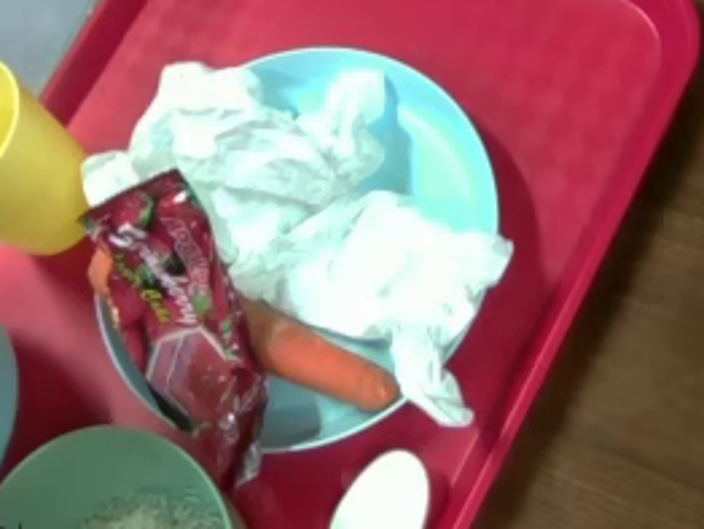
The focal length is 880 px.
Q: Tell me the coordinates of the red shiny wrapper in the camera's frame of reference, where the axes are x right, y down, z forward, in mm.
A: [-72, 21, 353]
